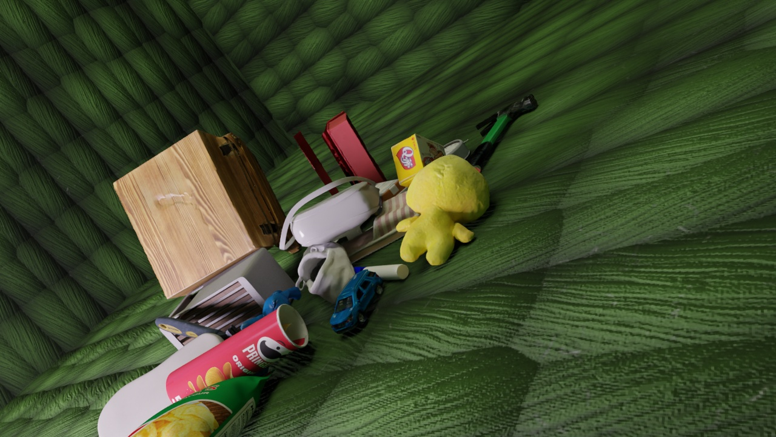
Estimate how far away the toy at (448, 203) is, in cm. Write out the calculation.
Opposite edges: (443, 156), (443, 263)
True size ≈ 16.5 cm
Size in pixels = 263 - 156 = 107 px
Focal length ≈ 560 px
Depth = focal length · true size / size in pixels = 560 · 16.5 / 107 = 86.4 cm
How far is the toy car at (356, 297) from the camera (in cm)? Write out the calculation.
Opposite edges: (373, 272), (338, 333)
True size ≈ 10.7 cm
Size in pixels = √((373 - 338)² + (333 - 272)²) = 70 px
Depth = focal length · true size / size in pixels = 560 · 10.7 / 70 = 85.6 cm
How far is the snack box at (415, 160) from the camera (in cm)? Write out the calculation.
Opposite edges: (399, 183), (442, 146)
True size ≈ 11.1 cm
Size in pixels = √((442 - 399)² + (183 - 146)²) = 57 px
Depth = focal length · true size / size in pixels = 560 · 11.1 / 57 = 109.1 cm
